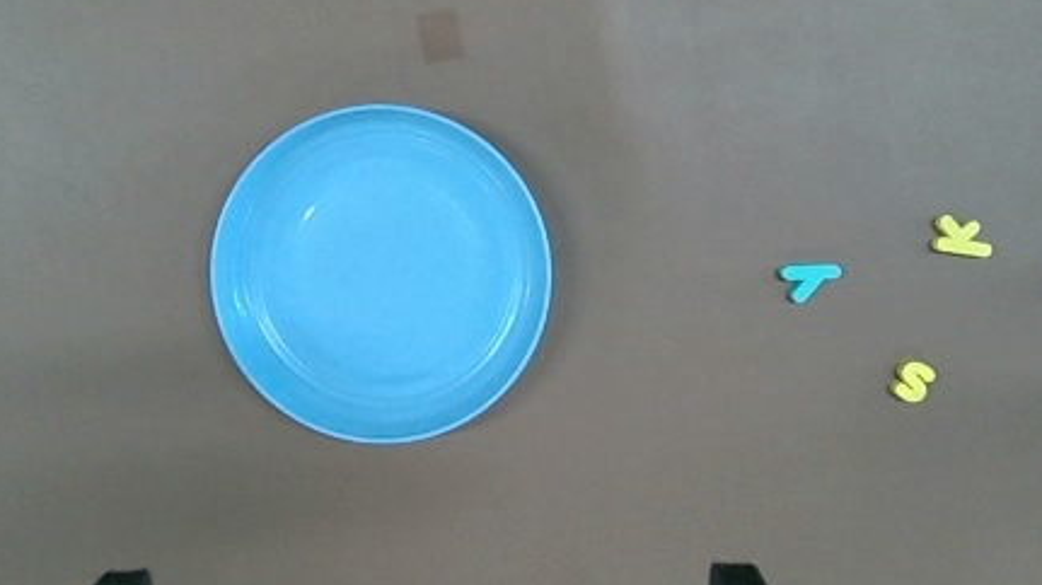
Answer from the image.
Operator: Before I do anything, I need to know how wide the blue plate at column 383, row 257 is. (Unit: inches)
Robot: To fit around the blue plate at column 383, row 257, the fingers should spread 8 in.
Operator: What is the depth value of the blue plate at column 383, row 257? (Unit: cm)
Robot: The blue plate at column 383, row 257 is at a depth of 56 cm.
